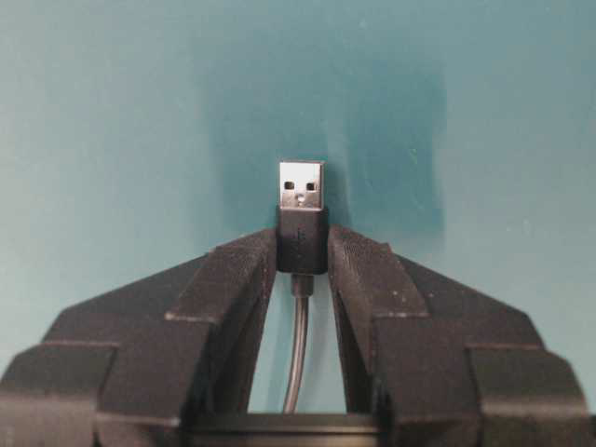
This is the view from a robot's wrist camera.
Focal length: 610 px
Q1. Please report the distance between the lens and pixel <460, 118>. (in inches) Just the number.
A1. 6.2

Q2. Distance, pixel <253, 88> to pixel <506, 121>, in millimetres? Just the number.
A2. 67

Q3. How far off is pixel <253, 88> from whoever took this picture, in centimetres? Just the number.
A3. 15.8

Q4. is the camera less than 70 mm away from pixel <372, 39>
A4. No.

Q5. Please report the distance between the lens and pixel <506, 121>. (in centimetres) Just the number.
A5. 15.9

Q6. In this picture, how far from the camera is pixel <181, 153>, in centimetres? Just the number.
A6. 16.4

